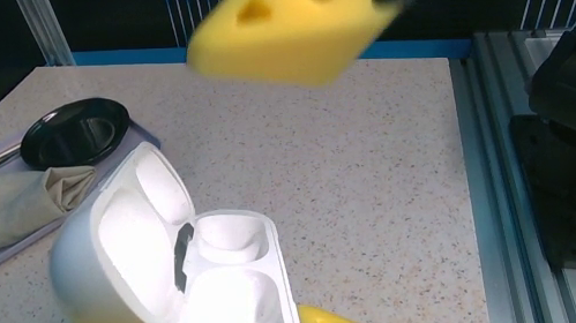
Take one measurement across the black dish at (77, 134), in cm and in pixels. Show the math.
True size ≈ 14.5 cm
Edges: (23, 138), (127, 127)
Size in pixels = √((127 - 23)² + (138 - 127)²) = 105 px
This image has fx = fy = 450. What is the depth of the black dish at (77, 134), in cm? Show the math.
Distance = focal length · true size / size in pixels = 450 · 14.5 / 105 = 62.1 cm
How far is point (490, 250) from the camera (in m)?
0.40
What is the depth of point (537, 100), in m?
0.36
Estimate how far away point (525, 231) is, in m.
0.40
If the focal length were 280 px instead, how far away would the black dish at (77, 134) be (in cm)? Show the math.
Distance = focal length · true size / size in pixels = 280 · 14.5 / 105 = 38.7 cm
